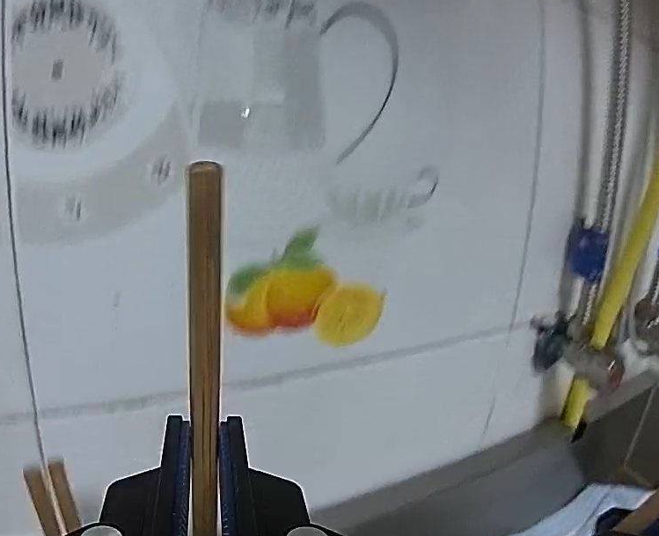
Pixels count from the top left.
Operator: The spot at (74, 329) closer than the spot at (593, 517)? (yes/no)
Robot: Yes
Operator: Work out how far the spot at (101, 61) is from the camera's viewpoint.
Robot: Roughly 8.0 inches from the viewpoint.
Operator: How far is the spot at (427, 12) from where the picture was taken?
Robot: About 11.1 inches.
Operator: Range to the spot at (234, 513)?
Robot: Looks like 3.3 inches.
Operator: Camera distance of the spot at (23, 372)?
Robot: Looks like 8.7 inches.
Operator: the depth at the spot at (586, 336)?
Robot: Somewhere near 15.6 inches.
